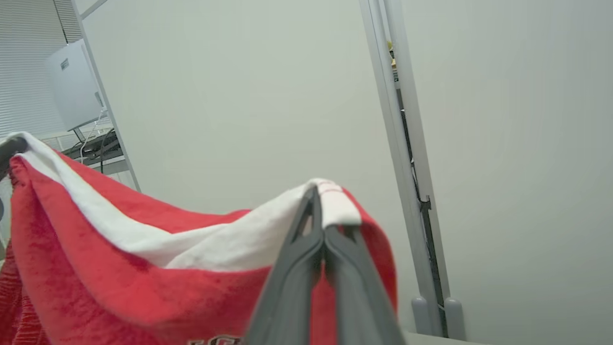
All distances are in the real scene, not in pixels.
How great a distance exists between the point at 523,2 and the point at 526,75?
0.409 feet

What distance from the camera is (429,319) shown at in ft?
2.402

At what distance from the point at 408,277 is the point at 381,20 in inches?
23.39

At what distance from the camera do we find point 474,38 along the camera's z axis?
54.4 cm

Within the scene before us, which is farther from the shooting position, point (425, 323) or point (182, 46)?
point (182, 46)

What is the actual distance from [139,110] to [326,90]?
0.715 meters

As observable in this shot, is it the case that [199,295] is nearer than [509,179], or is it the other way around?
[199,295]

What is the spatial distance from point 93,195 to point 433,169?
607 mm

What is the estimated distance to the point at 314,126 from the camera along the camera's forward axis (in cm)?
75.6

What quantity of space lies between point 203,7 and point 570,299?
3.649ft

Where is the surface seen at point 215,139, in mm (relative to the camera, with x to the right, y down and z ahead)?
(-271, -99, 933)

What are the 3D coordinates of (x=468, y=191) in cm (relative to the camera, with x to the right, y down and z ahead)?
(34.3, 4.0, 61.6)

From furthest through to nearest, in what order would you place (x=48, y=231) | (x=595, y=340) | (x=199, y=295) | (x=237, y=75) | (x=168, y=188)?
1. (x=168, y=188)
2. (x=237, y=75)
3. (x=595, y=340)
4. (x=48, y=231)
5. (x=199, y=295)

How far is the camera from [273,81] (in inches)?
30.80

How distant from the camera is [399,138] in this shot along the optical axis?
0.664 metres

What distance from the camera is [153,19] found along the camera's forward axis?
936 millimetres

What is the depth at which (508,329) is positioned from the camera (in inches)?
25.28

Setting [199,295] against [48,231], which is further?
[48,231]

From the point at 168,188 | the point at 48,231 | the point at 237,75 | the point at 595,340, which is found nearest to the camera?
the point at 48,231

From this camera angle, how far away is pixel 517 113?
21.20 inches

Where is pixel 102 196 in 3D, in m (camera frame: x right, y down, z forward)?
(-0.128, 0.015, 0.196)

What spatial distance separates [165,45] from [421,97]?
767 mm

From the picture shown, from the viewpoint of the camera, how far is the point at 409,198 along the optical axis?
687mm
